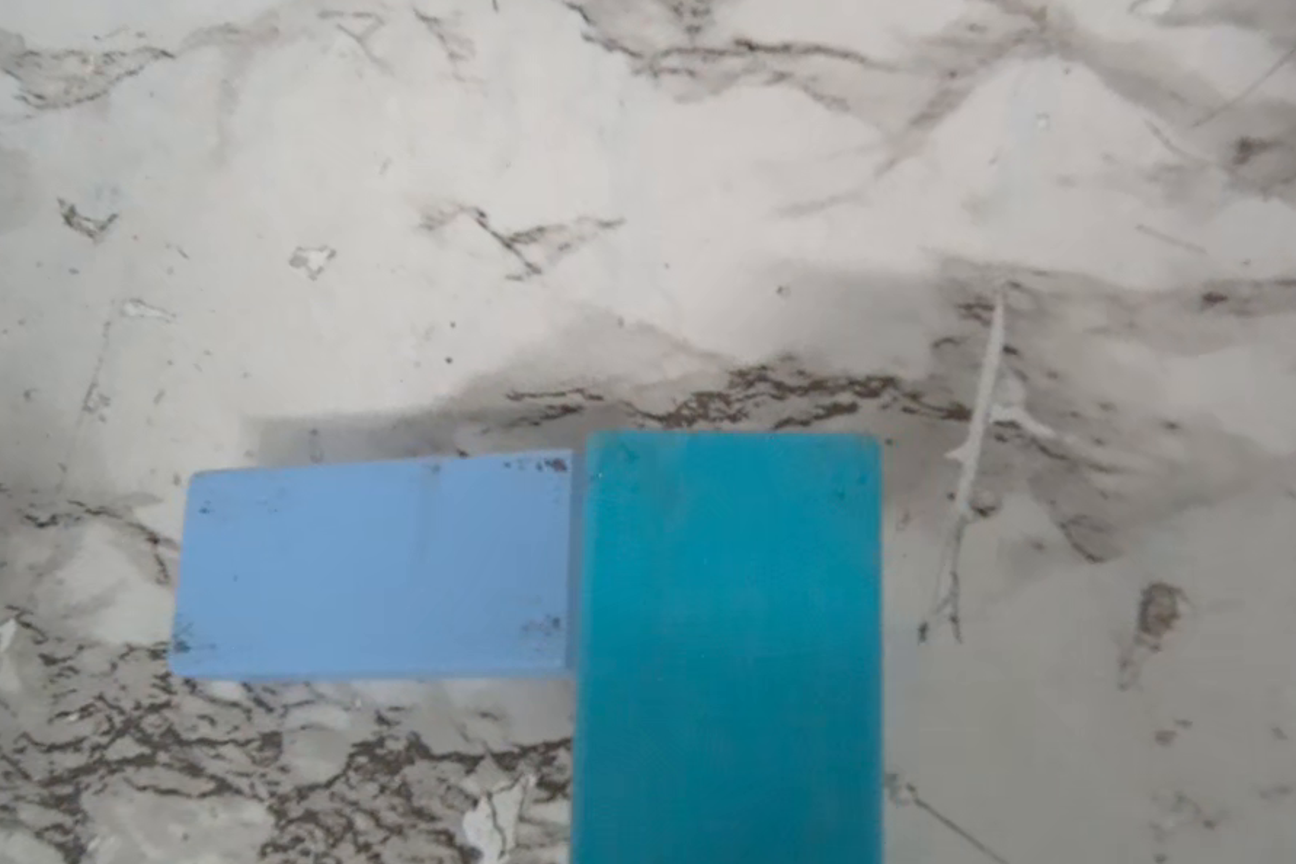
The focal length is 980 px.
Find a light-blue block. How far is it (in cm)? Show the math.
Pixel: (352, 569)
Opposite edges: (371, 462), (374, 677)
Apparent size = √((374 − 371)² + (677 − 462)²) = 215 px
Actual size ≈ 2.8 cm
Depth = focal length × actual size ÷ apparent size = 980 × 2.8 ÷ 215 = 12.8 cm
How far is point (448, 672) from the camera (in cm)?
13.2
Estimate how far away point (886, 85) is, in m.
0.153
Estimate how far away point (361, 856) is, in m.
0.144
